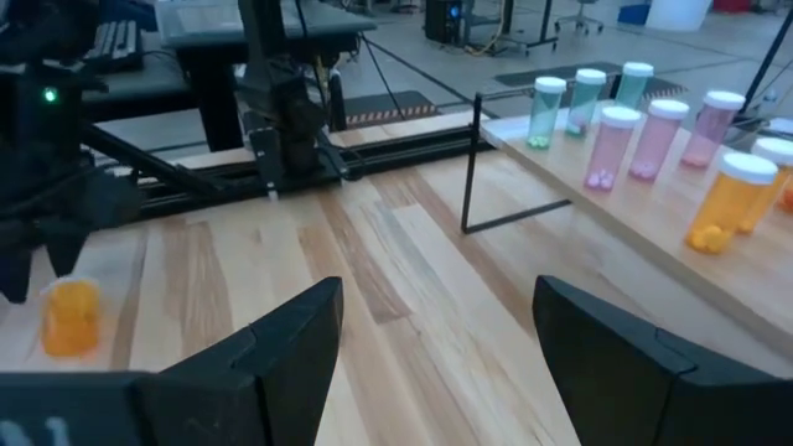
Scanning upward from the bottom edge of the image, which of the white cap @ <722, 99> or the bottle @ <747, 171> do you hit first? the bottle
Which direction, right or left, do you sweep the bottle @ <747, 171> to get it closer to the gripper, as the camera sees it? left
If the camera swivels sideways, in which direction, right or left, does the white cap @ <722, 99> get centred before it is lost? right
